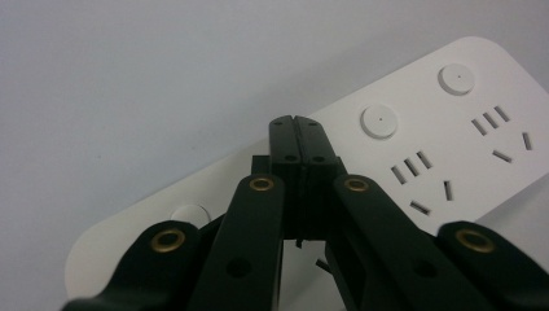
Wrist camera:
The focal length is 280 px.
Query: the spot at (x=418, y=25) further from lens than the spot at (x=374, y=96)
Reply YES or NO.
Result: YES
Query: What is the distance between the white power strip located at (x=413, y=139) and the spot at (x=455, y=258), measured point to point? If it isn't there, say "can't see it".
Result: about 6.5 cm
Query: How long would a straight line from the spot at (x=399, y=18) to the spot at (x=420, y=27) be?
Result: about 1.4 cm
